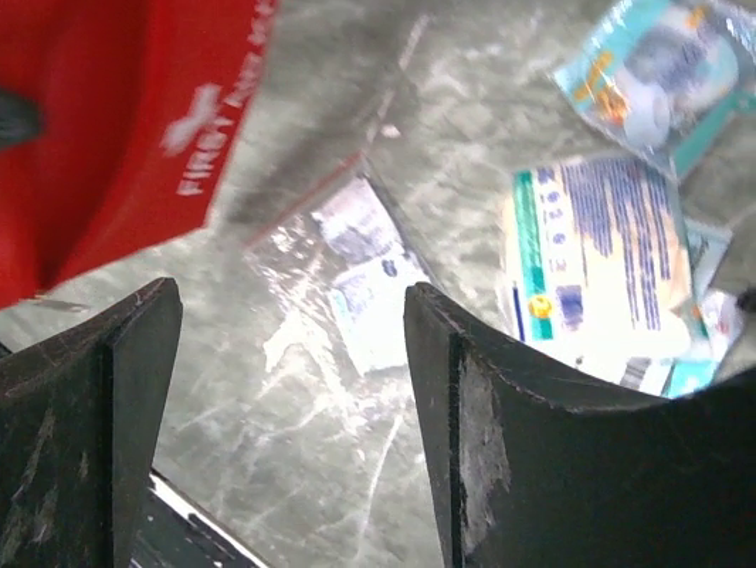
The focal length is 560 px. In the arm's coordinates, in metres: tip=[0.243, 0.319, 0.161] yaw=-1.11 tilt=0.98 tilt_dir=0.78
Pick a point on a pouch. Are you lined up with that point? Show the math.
Pouch: at (118, 71)
Where the gripper would land, going straight down: (432, 262)
Offset right in the image ≈ -0.078 m
Offset up in the image ≈ 0.071 m
Image right, in the arm's axes = (cos(yaw), sin(yaw)) = (cos(-1.11), sin(-1.11)) = (0.445, -0.896)
Image up, in the arm's axes = (-sin(yaw), cos(yaw)) = (0.896, 0.445)
Move = offset right · image right + offset up · image up = -0.078 · (0.445, -0.896) + 0.071 · (0.896, 0.445) = (0.029, 0.101) m
Goal = tip + move = (0.243, 0.319) + (0.029, 0.101) = (0.272, 0.420) m
Distance to move = √(0.029² + 0.101²) = 0.105 m
Lined up (within 0.02 m)? 0.105 ≥ 0.02, so no
